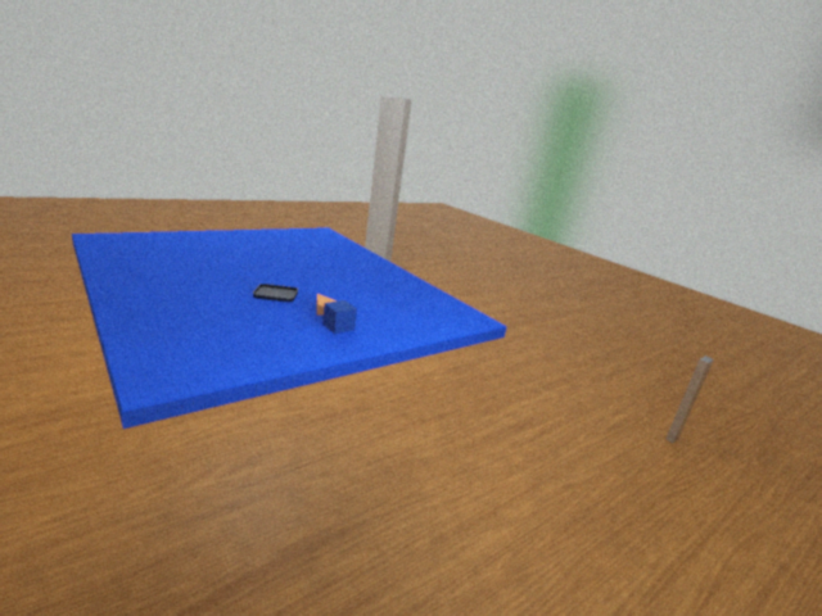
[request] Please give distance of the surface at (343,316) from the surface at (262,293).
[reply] 0.243 meters
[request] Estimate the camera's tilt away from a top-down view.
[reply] 68 deg
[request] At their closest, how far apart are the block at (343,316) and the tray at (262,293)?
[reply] 0.123 meters
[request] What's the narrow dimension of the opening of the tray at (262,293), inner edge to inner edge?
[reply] 0.066 meters
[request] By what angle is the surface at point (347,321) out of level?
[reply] 90 deg
